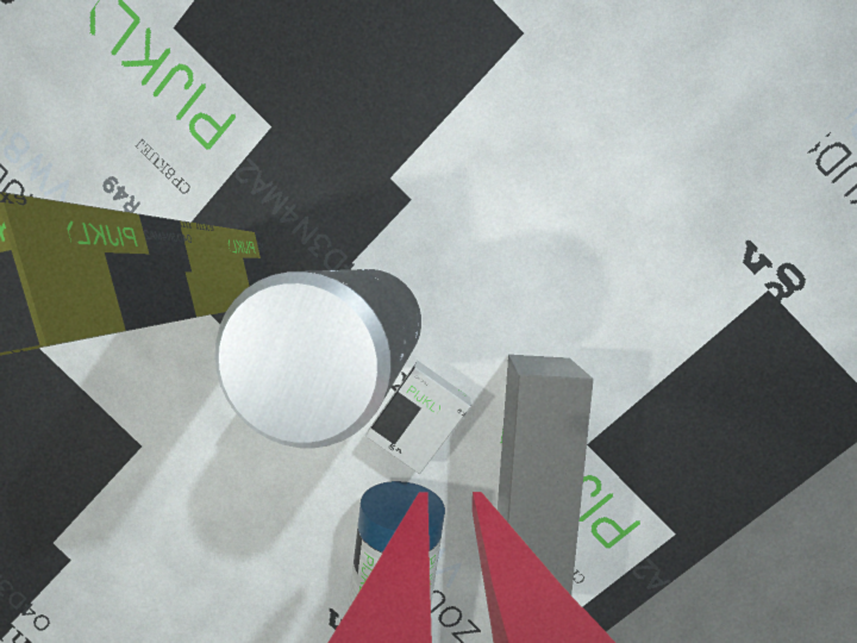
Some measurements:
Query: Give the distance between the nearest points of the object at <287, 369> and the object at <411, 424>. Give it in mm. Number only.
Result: 6
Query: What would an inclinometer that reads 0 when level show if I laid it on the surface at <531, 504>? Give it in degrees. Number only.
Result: 0
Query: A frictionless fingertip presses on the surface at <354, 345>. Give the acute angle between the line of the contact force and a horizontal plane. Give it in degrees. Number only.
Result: 90
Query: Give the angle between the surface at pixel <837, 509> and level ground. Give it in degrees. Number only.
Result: 90
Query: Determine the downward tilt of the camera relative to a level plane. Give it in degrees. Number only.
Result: 81
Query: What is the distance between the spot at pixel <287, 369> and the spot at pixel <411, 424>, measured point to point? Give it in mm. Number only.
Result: 123
